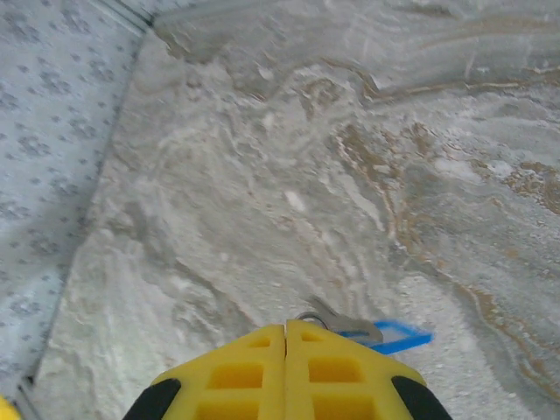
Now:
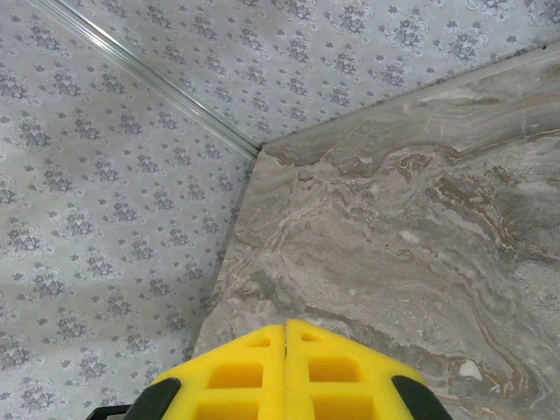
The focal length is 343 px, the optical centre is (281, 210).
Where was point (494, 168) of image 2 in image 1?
[415, 127]
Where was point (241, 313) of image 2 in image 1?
[112, 250]
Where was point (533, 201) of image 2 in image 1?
[447, 190]
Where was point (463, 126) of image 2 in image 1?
[393, 47]
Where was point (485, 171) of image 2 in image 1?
[402, 128]
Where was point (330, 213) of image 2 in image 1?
[214, 144]
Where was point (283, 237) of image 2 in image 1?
[162, 164]
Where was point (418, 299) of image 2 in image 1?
[290, 286]
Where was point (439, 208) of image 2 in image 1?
[337, 170]
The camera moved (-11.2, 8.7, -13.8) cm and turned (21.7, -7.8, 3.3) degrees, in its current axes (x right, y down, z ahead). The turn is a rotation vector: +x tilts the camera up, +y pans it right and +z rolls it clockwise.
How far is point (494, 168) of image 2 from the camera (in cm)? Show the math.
Same point in image 1: (415, 127)
Lens distortion: small
Without the rotation = (415, 127) rotated by (-21.7, 7.8, -3.3) degrees = (467, 249)
Parallax in y = 249 - 168 = 81 px
Pixels from centre = 249 - 210 = 39 px
Depth = (focal length * move down - pixels from centre * move ahead) / parallax = (343 * 8.7 - 39 * (-13.8)) / 81 = (2984.1 - (-538.2)) / 81 = 3522.3 / 81 = 43.5 cm
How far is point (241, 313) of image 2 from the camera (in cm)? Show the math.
Same point in image 1: (112, 250)
Lens distortion: small
Without the rotation = (112, 250) rotated by (-21.7, 7.8, -3.3) degrees = (156, 398)
Parallax in x = 156 - 241 = -85 px
Pixels from centre = 156 - 281 = -125 px
Depth = (focal length * move right - pixels from centre * move ahead) / parallax = (343 * (-11.2) - (-125) * (-13.8)) / (-85) = (-3841.6 - 1725) / (-85) = -5566.6 / (-85) = 65.5 cm
